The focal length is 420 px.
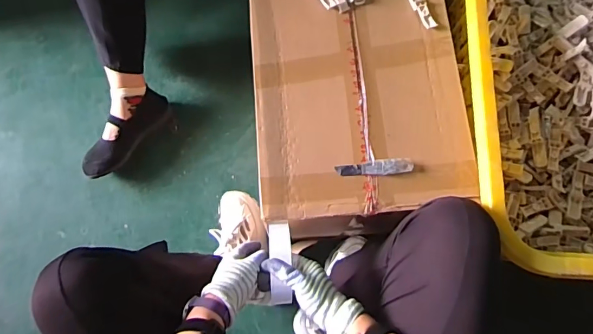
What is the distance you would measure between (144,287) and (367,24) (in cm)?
58.5

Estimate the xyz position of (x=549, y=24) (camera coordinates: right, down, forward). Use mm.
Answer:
(501, -282, 840)

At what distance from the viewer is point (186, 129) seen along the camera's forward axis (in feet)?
3.566

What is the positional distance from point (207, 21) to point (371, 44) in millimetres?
661

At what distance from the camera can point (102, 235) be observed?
102.5 cm

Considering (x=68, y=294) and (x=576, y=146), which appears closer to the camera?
(x=68, y=294)

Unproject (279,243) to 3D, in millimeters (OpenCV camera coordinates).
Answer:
(-26, 120, 665)

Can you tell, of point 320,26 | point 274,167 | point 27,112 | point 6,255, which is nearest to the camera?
point 274,167

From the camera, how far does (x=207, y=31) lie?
1250 millimetres

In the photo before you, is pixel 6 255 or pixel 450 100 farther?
pixel 6 255

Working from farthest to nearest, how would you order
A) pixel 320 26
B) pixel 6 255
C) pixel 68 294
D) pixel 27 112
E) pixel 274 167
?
pixel 27 112, pixel 6 255, pixel 320 26, pixel 274 167, pixel 68 294

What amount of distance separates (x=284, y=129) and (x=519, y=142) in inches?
18.09

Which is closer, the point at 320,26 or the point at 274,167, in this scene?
the point at 274,167

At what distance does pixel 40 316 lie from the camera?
0.556 m

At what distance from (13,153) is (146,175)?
0.342 meters

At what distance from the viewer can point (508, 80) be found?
0.814 m

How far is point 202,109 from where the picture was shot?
1102 mm

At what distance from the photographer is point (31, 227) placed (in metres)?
1.016

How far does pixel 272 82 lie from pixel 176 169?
1.448 feet

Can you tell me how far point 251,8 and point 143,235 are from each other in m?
0.592

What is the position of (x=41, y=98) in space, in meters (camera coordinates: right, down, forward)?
(-0.669, -0.180, 1.113)

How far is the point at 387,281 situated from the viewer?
0.640 m

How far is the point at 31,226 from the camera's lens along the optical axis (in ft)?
3.336
